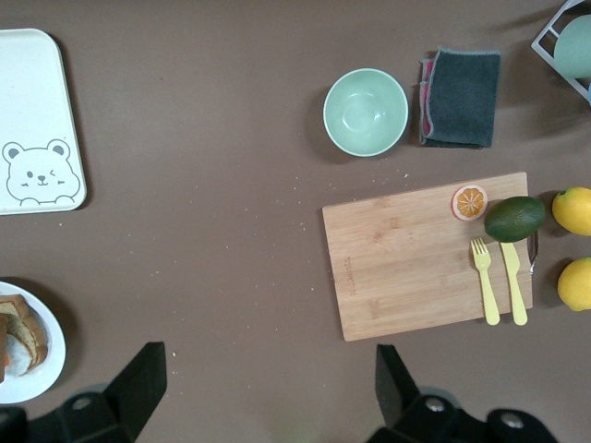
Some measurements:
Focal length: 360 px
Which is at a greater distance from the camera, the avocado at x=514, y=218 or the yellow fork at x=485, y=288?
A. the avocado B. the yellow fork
B.
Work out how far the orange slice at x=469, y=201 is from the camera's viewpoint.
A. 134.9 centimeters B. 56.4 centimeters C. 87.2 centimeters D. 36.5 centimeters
B.
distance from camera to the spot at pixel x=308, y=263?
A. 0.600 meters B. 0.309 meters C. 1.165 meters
A.
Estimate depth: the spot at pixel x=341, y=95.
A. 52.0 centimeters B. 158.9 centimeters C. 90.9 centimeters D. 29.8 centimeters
A.
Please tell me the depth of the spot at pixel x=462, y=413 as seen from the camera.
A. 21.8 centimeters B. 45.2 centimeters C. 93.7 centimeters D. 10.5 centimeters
D.
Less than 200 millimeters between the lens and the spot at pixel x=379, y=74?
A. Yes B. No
B.
